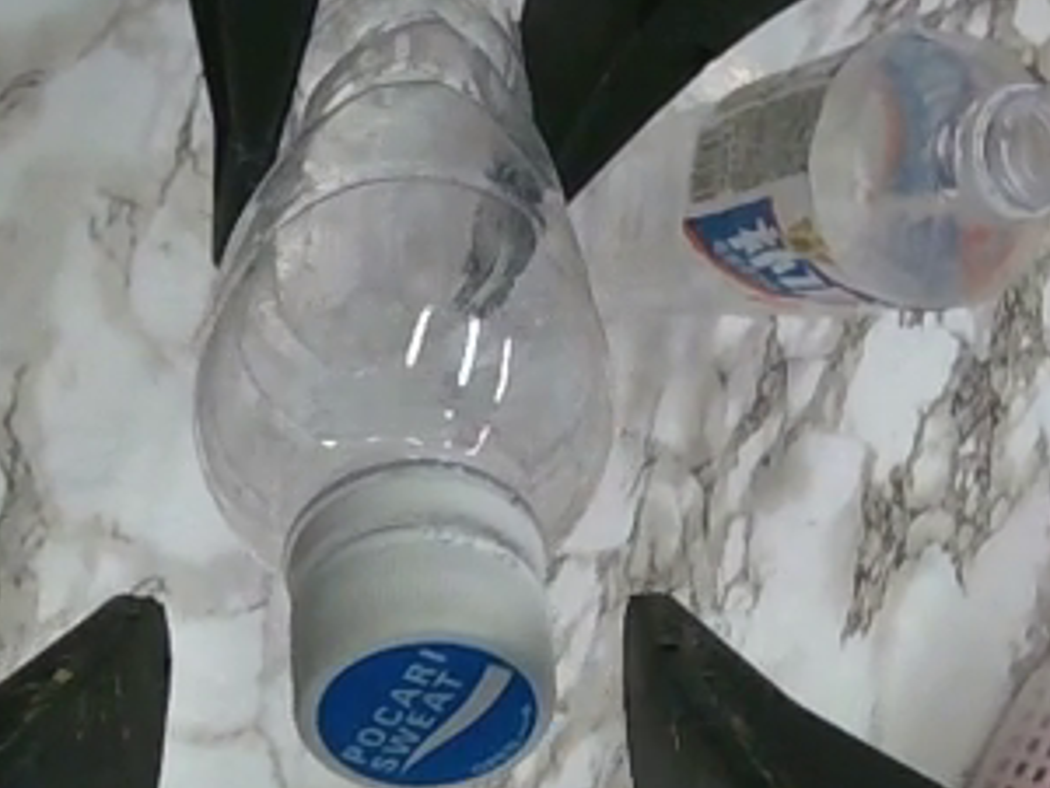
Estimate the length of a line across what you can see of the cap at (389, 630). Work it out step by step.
Real span ≈ 2.9 cm
Edge pixels: (290, 639), (548, 618)
Span in pixels = √((548 - 290)² + (639 - 618)²) = 259 px
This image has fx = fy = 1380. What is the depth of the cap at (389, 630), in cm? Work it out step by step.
Distance = focal length × real span / span in pixels = 1380 × 2.9 / 259 = 15.5 cm
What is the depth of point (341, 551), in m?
0.15
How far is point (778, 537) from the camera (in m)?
0.51
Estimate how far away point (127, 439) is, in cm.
43.7
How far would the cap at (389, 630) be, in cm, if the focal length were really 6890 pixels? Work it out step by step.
Distance = focal length × real span / span in pixels = 6890 × 2.9 / 259 = 77.1 cm
